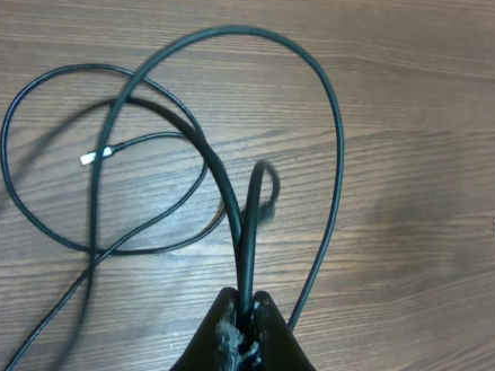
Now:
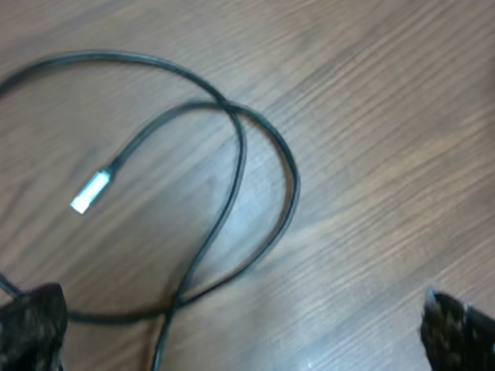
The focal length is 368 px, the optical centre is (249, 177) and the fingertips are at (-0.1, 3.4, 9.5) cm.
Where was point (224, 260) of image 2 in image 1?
[154, 239]
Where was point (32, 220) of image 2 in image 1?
[49, 153]
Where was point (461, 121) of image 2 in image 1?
[344, 227]
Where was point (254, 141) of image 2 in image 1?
[209, 176]
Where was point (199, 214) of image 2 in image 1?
[153, 203]
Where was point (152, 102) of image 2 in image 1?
[160, 121]
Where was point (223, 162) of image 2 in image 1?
[185, 179]
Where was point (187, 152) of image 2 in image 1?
[166, 162]
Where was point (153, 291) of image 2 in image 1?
[100, 236]
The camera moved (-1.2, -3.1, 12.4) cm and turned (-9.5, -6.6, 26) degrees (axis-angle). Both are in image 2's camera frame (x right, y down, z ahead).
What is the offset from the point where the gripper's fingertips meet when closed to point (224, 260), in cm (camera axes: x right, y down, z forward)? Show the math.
In image 1: (154, 239)
Lens distortion: small
With the camera's turn undone = (154, 239) rotated by (9.5, 6.6, -26) degrees = (220, 203)
Parallax in y = 203 - 260 = -57 px
Pixels from centre = 203 - 177 = 26 px
Depth = (focal length * move down - pixels from centre * move ahead) / parallax = (368 * (-3.1) - 26 * 12.4) / (-57) = (-1140.8 - 322.4) / (-57) = -1463.2 / (-57) = 25.7 cm
Right of the camera = (x - centre x) * depth / focal length = (224 - 249) * 25.7 / 368 = -1.7 cm
Down from the camera = (y - centre y) * depth / focal length = (260 - 177) * 25.7 / 368 = 5.8 cm
Offset = (right, down, depth) - fingertips = (-1.7, 5.8, 25.7) - (-0.1, 3.4, 9.5) = (-1.6, 2.4, 16.2) cm
Would the fingertips close on that exact spot? no
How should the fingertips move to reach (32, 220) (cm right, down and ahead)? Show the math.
In image 1: (49, 153)
Lens distortion: small
With the camera's turn undone = (49, 153) rotated by (9.5, 6.6, -26) degrees = (95, 173)
Parallax in x = 95 - 32 = 63 px
Pixels from centre = 95 - 249 = -154 px
Depth = (focal length * move right - pixels from centre * move ahead) / parallax = (368 * (-1.2) - (-154) * 12.4) / 63 = (-441.6 - (-1909.6)) / 63 = 1468 / 63 = 23.3 cm
Right of the camera: about -13.9 cm
Down from the camera: about 2.7 cm
Offset = (right, down, depth) - fingertips = (-13.9, 2.7, 23.3) - (-0.1, 3.4, 9.5) = (-13.8, -0.7, 13.8) cm
Would the fingertips close on that exact spot? no
